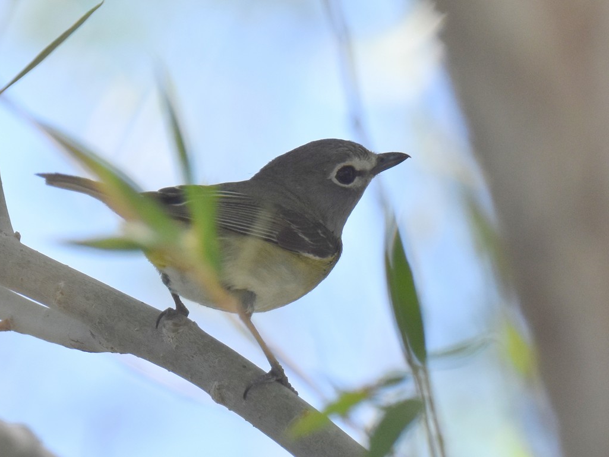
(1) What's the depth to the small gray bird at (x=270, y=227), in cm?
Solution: 33.5 centimetres
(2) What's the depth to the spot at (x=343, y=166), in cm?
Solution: 40.2 centimetres
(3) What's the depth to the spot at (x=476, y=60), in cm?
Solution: 23.6 centimetres
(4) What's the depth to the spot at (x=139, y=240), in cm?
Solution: 21.7 centimetres
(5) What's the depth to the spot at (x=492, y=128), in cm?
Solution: 22.9 centimetres
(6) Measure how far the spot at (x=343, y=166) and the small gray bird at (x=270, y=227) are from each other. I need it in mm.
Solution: 76 millimetres
